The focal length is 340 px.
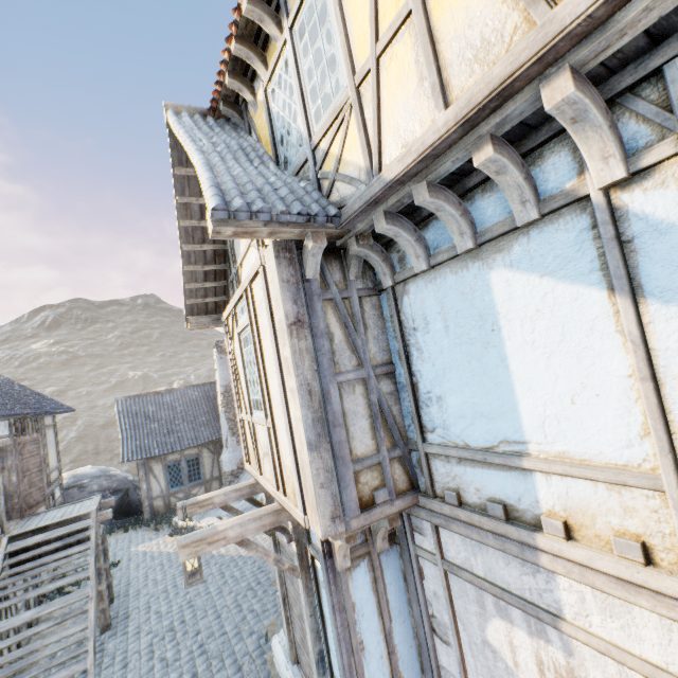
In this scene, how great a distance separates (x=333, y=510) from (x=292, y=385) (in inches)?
50.7

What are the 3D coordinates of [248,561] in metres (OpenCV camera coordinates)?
(-2.90, 7.15, 10.87)

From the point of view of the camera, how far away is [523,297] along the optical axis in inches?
99.4

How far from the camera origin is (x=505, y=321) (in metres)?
2.67

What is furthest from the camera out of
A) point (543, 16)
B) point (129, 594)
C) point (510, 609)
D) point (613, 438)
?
point (129, 594)

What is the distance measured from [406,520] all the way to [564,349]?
2.69 meters

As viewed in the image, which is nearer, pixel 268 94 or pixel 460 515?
pixel 460 515

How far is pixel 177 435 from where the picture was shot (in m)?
17.2

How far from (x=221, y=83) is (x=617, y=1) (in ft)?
16.1

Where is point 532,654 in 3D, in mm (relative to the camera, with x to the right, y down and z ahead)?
(1593, 2597, 2793)

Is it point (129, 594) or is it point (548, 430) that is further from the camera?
point (129, 594)

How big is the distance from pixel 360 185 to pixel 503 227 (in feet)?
4.15

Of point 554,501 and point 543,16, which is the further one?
point 554,501

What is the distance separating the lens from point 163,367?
79.2 m

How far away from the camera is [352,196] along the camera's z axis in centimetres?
316

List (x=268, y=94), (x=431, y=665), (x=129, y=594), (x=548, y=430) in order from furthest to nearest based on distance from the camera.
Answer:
(x=129, y=594) > (x=268, y=94) > (x=431, y=665) > (x=548, y=430)

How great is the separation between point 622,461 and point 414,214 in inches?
98.7

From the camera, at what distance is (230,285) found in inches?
273

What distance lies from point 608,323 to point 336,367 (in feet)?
7.43

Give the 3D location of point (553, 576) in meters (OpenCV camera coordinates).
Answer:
(1.63, 1.80, 2.57)

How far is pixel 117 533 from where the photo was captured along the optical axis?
15.4 metres

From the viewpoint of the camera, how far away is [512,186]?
234 centimetres

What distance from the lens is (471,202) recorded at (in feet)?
9.19
